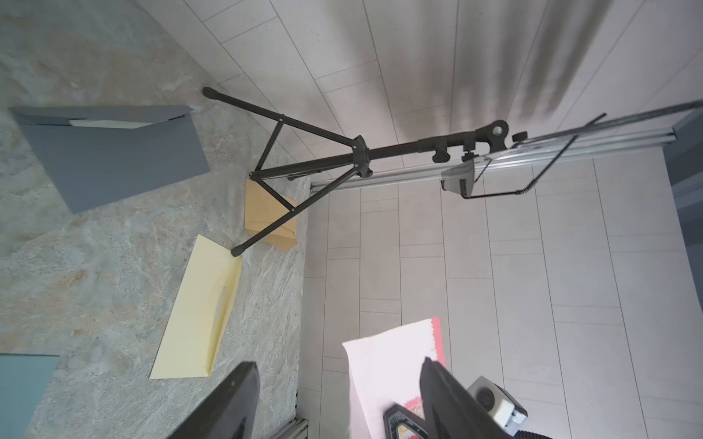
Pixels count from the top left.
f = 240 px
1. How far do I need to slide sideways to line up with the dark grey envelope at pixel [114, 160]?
12 in left, roughly.
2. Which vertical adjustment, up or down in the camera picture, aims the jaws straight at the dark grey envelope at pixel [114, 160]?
Needs to go up.
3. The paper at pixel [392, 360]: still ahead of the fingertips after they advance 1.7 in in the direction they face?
yes
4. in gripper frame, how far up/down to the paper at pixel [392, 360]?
The gripper should go 5 in down.
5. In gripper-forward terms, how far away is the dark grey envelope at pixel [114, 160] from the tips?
The dark grey envelope at pixel [114, 160]: 11 in.
